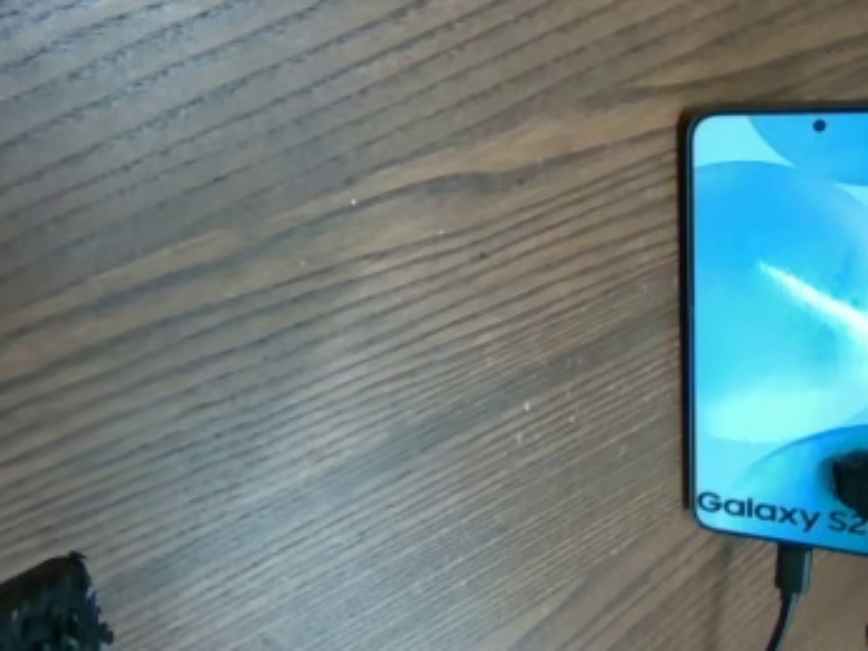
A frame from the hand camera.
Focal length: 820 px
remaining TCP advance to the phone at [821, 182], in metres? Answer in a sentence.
The fingertips would come level with the phone at [821, 182] after a forward move of 0.161 metres.
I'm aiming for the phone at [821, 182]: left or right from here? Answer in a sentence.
For alignment with the phone at [821, 182], the direction of travel is right.
